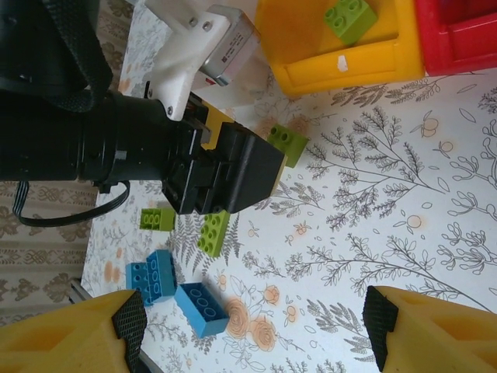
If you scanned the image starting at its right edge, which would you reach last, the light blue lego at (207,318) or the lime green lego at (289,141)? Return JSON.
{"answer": "the light blue lego"}
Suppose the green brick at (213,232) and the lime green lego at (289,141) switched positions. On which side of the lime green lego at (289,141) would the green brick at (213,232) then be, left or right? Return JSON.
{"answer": "right"}
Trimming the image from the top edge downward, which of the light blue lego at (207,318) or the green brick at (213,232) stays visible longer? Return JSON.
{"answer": "the light blue lego"}
